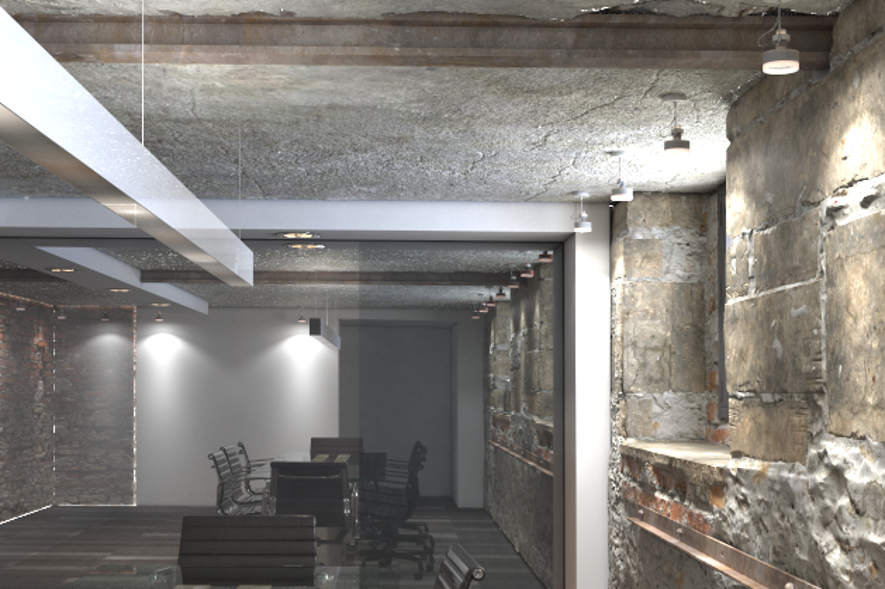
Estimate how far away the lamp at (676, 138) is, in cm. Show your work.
Edges: (672, 92), (678, 158)
True size: about 19.3 cm
Apparent size = sqrt((678 - 672)^2 + (158 - 92)^2) = 66 px
Focal length: about 1250 px
Depth = focal length * true size / apparent size = 1250 * 19.3 / 66 = 365.5 cm
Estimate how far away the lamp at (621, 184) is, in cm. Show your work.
Edges: (621, 149), (621, 202)
True size: about 19.2 cm
Apparent size = 202 - 149 = 53 px
Depth = focal length * true size / apparent size = 1250 * 19.2 / 53 = 452.8 cm
